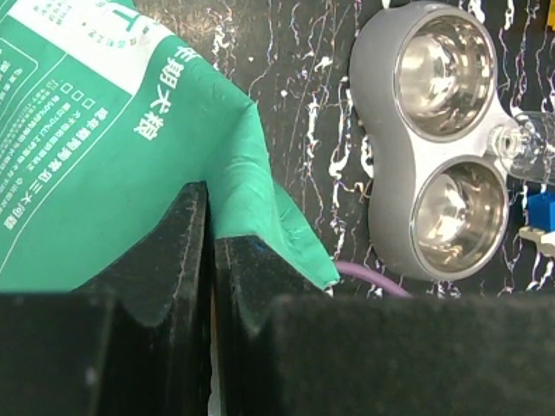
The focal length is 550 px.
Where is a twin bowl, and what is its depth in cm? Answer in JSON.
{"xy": [374, 86], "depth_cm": 54.5}
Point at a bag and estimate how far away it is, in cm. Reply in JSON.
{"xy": [16, 128], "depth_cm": 19.0}
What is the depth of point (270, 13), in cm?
52.5
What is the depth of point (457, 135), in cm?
56.3
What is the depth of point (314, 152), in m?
0.562
